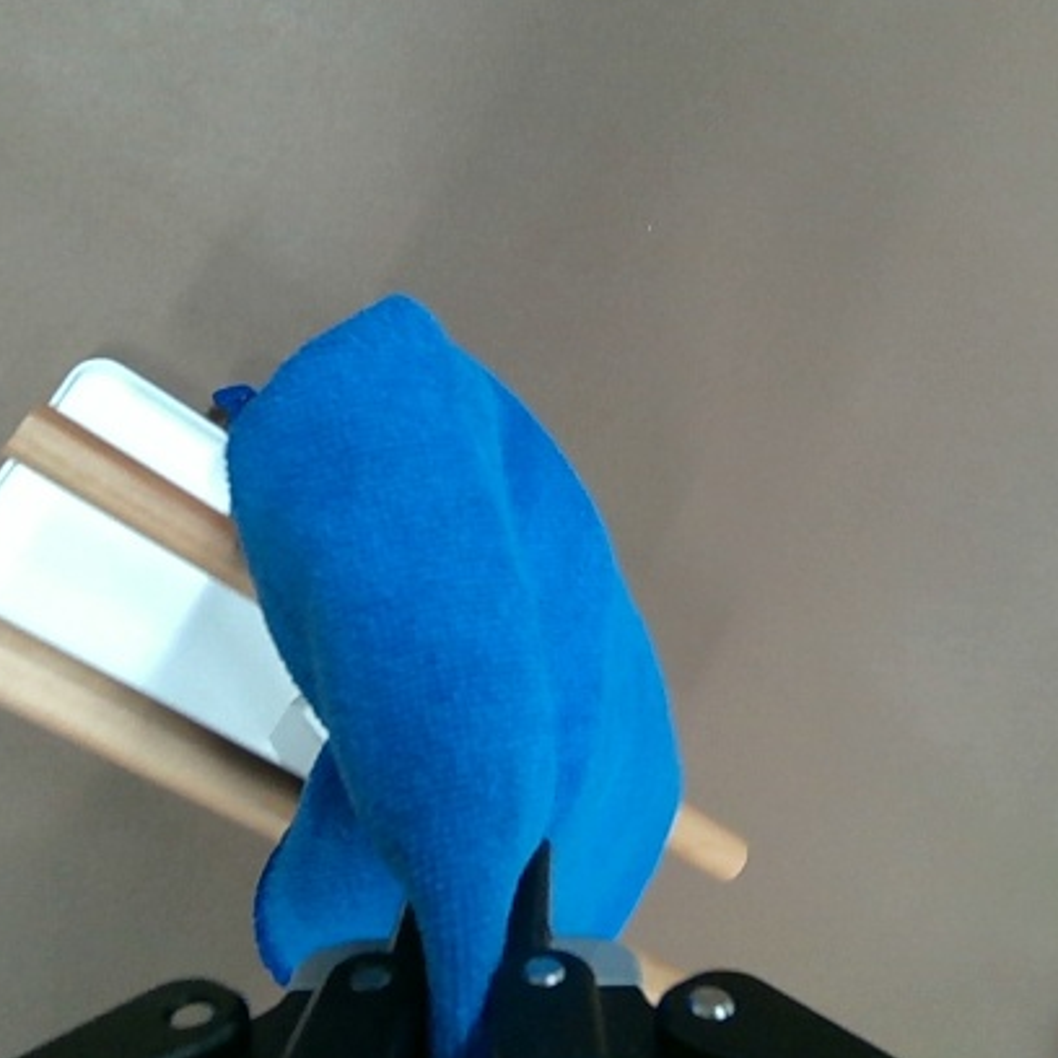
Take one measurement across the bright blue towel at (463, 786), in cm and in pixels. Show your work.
Real size ≈ 10.3 cm
Endpoints: (429, 315), (483, 1057)
Apparent size = √((483 - 429)² + (1057 - 315)²) = 744 px
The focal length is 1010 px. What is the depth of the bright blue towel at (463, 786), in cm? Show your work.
Depth = focal length × real size / apparent size = 1010 × 10.3 / 744 = 14.0 cm
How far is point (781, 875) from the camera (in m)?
0.45
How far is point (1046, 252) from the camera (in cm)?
48.9
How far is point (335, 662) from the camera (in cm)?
13.2
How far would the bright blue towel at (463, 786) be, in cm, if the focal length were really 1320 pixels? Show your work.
Depth = focal length × real size / apparent size = 1320 × 10.3 / 744 = 18.3 cm
